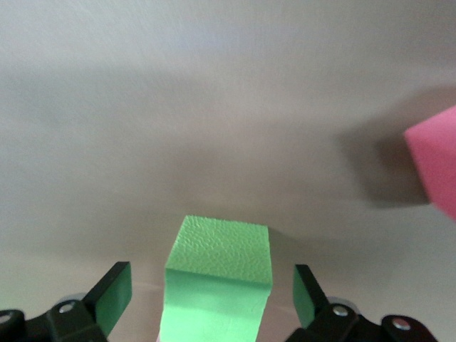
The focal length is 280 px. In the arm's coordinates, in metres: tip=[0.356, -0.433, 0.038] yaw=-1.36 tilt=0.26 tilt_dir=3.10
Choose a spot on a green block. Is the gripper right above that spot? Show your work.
Green block: pixel (217, 285)
Where the gripper would land: (212, 278)
Error right in the image ≈ 0.004 m
Error up in the image ≈ 0.005 m (measured in the arm's xy plane; from this camera angle, the point appears below the landing spot)
Image right, in the arm's axes = (cos(yaw), sin(yaw)) = (cos(-1.36), sin(-1.36)) = (0.209, -0.978)
Image up, in the arm's axes = (-sin(yaw), cos(yaw)) = (0.978, 0.209)
Move = error right × image right + error up × image up = 0.004 × (0.209, -0.978) + 0.005 × (0.978, 0.209) = (0.006, -0.003) m
Goal = tip + move = (0.356, -0.433) + (0.006, -0.003) = (0.362, -0.436) m
Distance to move = √(0.006² + (-0.003)²) = 0.007 m
Lined up (within 0.02 m)? 0.007 < 0.02, so yes
